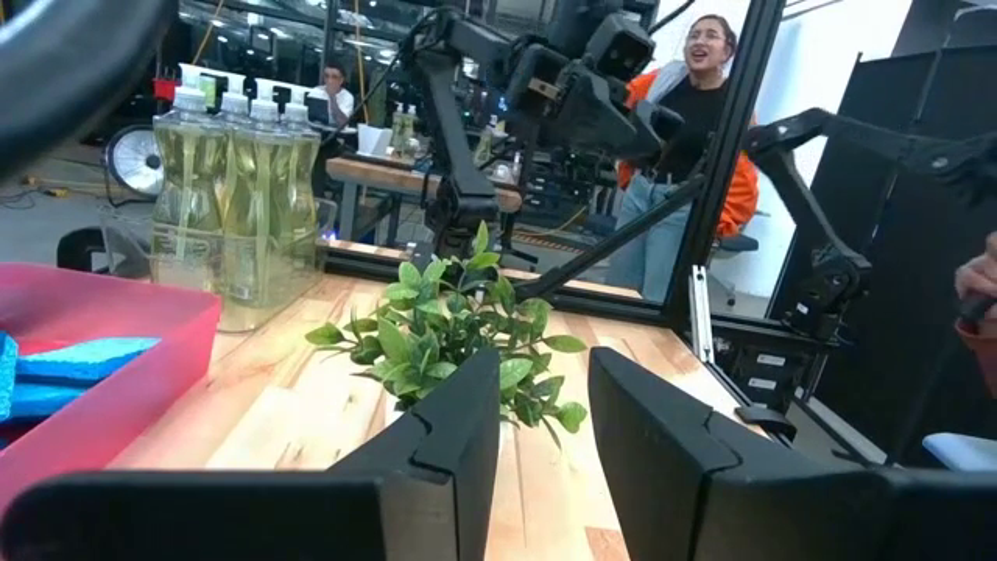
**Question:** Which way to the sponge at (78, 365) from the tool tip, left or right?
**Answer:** left

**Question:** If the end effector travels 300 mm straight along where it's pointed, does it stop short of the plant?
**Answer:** no

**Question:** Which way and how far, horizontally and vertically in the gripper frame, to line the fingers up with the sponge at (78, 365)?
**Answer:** left 318 mm / down 123 mm

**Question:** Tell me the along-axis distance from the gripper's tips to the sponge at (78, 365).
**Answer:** 222 mm

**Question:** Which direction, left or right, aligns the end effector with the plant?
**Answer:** left

